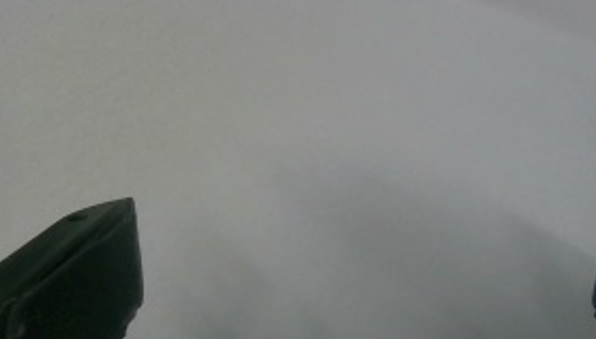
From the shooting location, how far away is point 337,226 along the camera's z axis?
14.3cm

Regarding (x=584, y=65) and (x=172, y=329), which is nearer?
(x=172, y=329)

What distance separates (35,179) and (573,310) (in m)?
0.182

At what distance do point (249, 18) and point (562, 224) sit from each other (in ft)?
0.518

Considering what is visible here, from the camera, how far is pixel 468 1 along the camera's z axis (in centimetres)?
20.4

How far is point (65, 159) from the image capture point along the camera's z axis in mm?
180

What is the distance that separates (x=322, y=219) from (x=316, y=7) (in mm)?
116

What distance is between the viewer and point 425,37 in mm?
193

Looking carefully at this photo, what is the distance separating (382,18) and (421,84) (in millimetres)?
46

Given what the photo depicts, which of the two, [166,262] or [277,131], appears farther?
[277,131]

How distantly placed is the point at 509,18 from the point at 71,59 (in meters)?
0.194

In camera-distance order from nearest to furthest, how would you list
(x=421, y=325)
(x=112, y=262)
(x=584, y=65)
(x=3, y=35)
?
(x=112, y=262)
(x=421, y=325)
(x=584, y=65)
(x=3, y=35)

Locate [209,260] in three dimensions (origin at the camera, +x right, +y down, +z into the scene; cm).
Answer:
(-2.7, 2.8, 14.3)

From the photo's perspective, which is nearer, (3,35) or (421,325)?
(421,325)

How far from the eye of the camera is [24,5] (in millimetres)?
258

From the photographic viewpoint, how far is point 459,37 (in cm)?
19.0

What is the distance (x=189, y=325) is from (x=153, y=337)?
0.035 feet

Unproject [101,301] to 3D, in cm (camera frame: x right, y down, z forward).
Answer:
(-3.1, 2.1, 7.5)

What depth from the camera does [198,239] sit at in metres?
0.148

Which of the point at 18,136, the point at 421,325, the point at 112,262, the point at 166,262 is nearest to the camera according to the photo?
the point at 112,262

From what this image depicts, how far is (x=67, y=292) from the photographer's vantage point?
0.218ft

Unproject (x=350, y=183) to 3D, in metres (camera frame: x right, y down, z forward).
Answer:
(0.017, 0.005, 0.152)

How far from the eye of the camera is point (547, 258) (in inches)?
4.95
